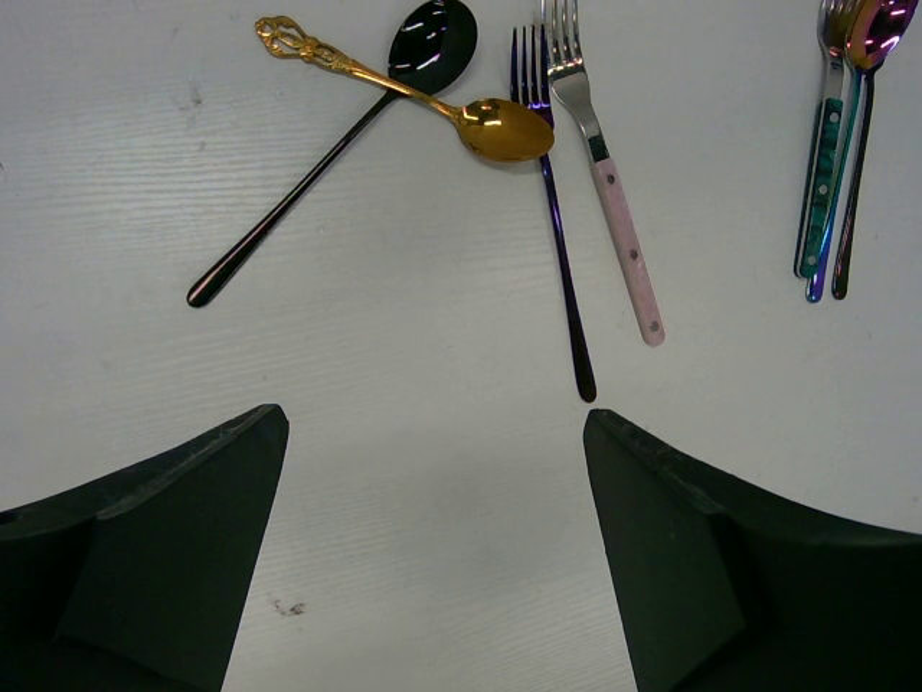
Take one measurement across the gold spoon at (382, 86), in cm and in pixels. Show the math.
Actual span: about 15.8 cm
Opposite edges: (262, 41), (549, 149)
Span in the image = sqrt((549 - 262)^2 + (149 - 41)^2) = 307 px
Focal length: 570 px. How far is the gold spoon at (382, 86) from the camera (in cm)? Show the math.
Depth = focal length * actual span / span in the image = 570 * 15.8 / 307 = 29.3 cm
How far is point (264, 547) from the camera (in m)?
0.303
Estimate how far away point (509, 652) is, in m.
0.341
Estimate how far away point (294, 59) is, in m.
0.289
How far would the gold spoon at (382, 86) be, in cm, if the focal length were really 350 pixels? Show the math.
Depth = focal length * actual span / span in the image = 350 * 15.8 / 307 = 18.0 cm
